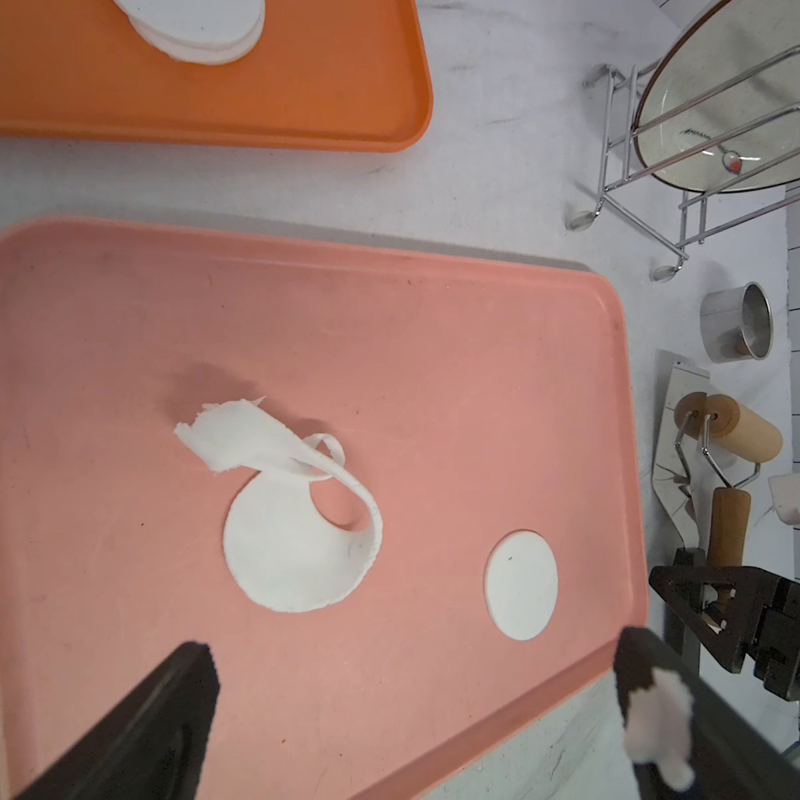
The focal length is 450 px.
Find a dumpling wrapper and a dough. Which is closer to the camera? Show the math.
Dumpling wrapper: at (521, 585), depth ≈ 29.4 cm
Dough: at (293, 555), depth ≈ 21.3 cm
Depths: 21.3 < 29.4
Closer: dough
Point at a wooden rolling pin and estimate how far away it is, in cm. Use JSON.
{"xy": [738, 429], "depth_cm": 38.8}
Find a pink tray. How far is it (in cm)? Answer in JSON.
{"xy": [426, 332], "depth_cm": 26.7}
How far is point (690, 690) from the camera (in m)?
0.07
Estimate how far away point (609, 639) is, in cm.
34.6
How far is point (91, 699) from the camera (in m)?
0.17
